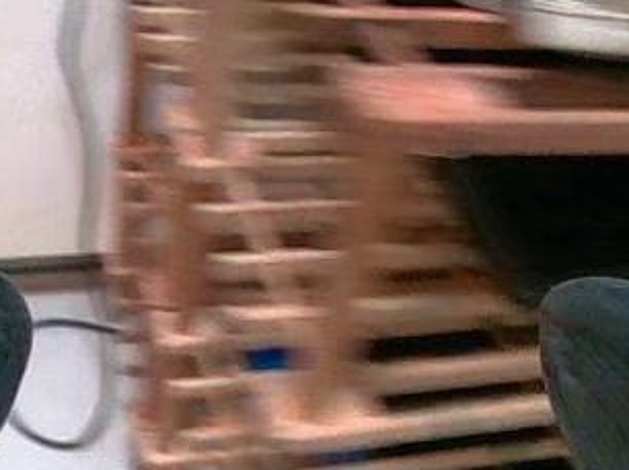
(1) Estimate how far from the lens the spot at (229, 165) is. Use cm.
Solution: Roughly 55.2 centimeters.
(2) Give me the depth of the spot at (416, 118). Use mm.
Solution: The depth is 297 millimeters.
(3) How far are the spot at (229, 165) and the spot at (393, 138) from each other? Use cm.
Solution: Around 26.6 centimeters.
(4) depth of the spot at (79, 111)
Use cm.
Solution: Depth: 84.2 centimeters.
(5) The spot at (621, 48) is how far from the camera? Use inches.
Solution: 12.5 inches from the camera.
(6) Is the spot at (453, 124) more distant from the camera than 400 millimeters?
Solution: no
